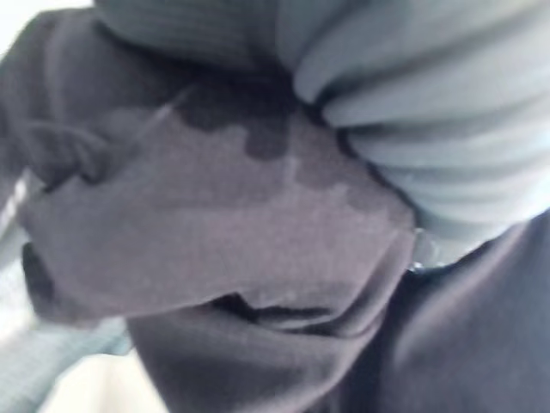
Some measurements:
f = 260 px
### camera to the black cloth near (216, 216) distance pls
73mm, roughly.

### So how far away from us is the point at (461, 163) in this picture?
About 68mm.

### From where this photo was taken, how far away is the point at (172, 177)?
Roughly 73mm.

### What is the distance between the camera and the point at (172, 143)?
Maybe 75mm.

